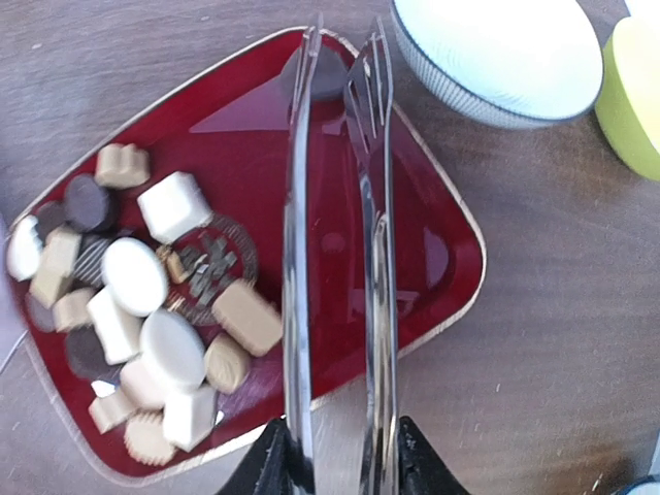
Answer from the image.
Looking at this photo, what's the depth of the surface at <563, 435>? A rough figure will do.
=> 16 centimetres
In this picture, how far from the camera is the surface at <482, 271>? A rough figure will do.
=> 15 centimetres
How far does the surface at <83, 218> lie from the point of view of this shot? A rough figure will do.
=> 15 centimetres
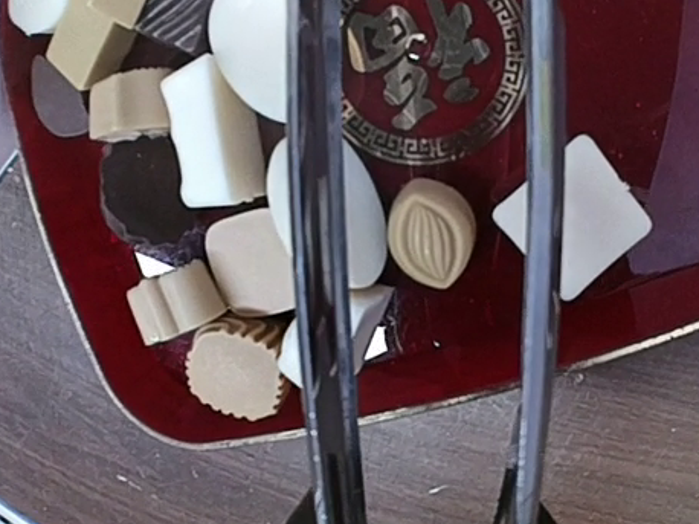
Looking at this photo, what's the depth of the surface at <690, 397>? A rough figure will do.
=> 13 centimetres
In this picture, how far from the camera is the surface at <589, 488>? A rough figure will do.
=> 14 centimetres
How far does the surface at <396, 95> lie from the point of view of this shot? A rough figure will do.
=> 12 centimetres
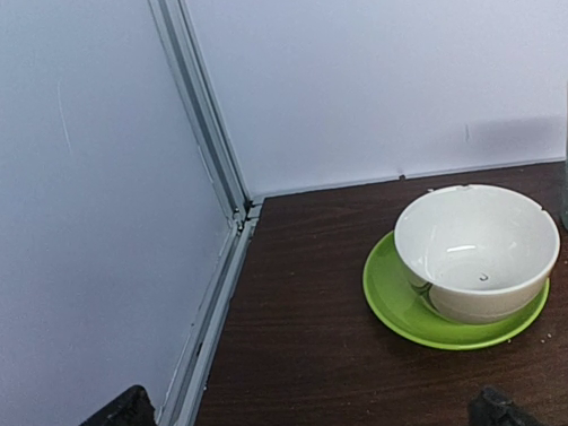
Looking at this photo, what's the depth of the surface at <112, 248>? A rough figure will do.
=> 29 centimetres
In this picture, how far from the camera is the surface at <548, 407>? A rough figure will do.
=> 18 centimetres
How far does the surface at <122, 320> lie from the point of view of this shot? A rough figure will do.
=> 28 centimetres
